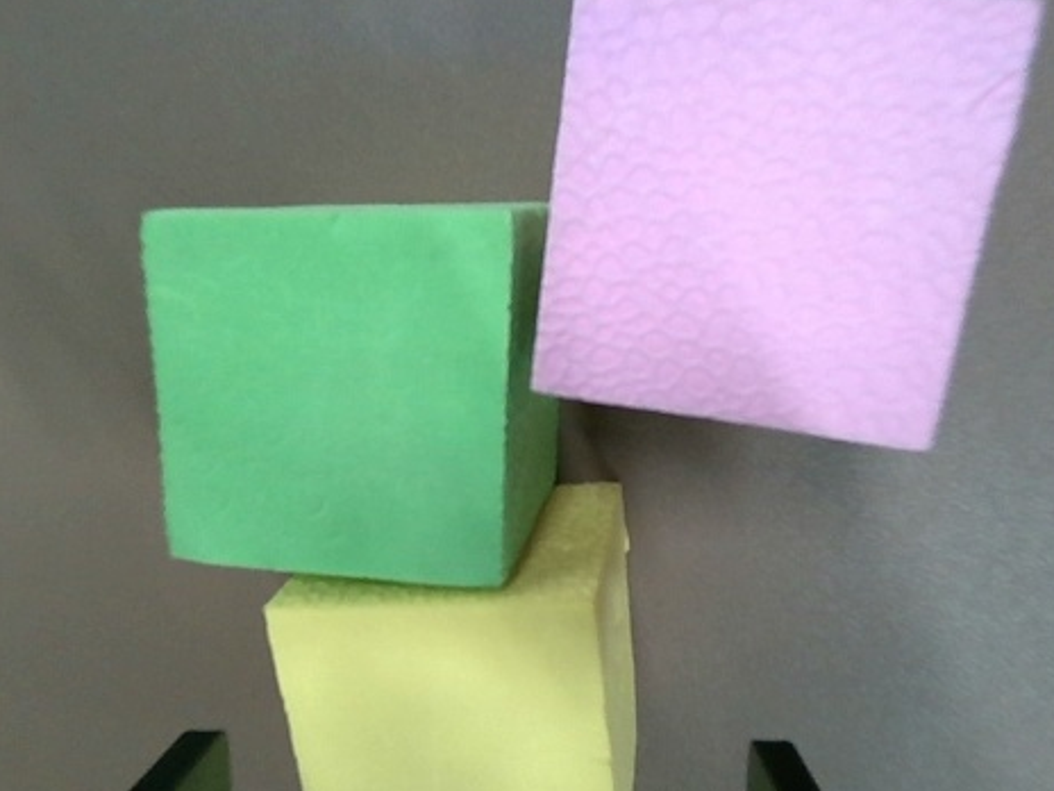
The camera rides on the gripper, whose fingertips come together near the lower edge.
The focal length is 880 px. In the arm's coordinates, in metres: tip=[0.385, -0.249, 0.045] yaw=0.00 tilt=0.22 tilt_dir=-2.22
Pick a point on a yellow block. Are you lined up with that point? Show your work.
Yellow block: at (459, 726)
Going straight down, the gripper lands at: (490, 783)
Gap right in the image ≈ -0.003 m
Gap up in the image ≈ 0.019 m
Image right, in the arm's axes = (cos(yaw), sin(yaw)) = (cos(0.00), sin(0.00)) = (1.000, 0.000)
Image up, in the arm's axes = (-sin(yaw), cos(yaw)) = (0.000, 1.000)
Move = gap right × image right + gap up × image up = -0.003 × (1.000, 0.000) + 0.019 × (0.000, 1.000) = (-0.003, 0.019) m
Target = tip + move = (0.385, -0.249) + (-0.003, 0.019) = (0.382, -0.230) m
Distance to move = √((-0.003)² + 0.019²) = 0.019 m
Lined up (within 0.02 m)? 0.019 < 0.02, so yes
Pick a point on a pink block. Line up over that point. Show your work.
Pink block: at (778, 203)
Going straight down, the gripper lands at: (490, 783)
Gap right in the image ≈ 0.046 m
Gap up in the image ≈ 0.103 m
Image right, in the arm's axes = (cos(yaw), sin(yaw)) = (cos(0.00), sin(0.00)) = (1.000, 0.000)
Image up, in the arm's axes = (-sin(yaw), cos(yaw)) = (0.000, 1.000)
Move = gap right × image right + gap up × image up = 0.046 × (1.000, 0.000) + 0.103 × (0.000, 1.000) = (0.046, 0.103) m
Target = tip + move = (0.385, -0.249) + (0.046, 0.103) = (0.431, -0.146) m
Distance to move = √(0.046² + 0.103²) = 0.113 m
Already lined up (within 0.02 m)? 0.113 ≥ 0.02, so no
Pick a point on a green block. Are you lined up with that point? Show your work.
Green block: at (346, 396)
Going straight down, the gripper lands at: (490, 783)
Gap right in the image ≈ -0.020 m
Gap up in the image ≈ 0.074 m
Image right, in the arm's axes = (cos(yaw), sin(yaw)) = (cos(0.00), sin(0.00)) = (1.000, 0.000)
Image up, in the arm's axes = (-sin(yaw), cos(yaw)) = (0.000, 1.000)
Move = gap right × image right + gap up × image up = -0.020 × (1.000, 0.000) + 0.074 × (0.000, 1.000) = (-0.020, 0.074) m
Target = tip + move = (0.385, -0.249) + (-0.020, 0.074) = (0.365, -0.175) m
Distance to move = √((-0.020)² + 0.074²) = 0.077 m
Lined up (within 0.02 m)? 0.077 ≥ 0.02, so no
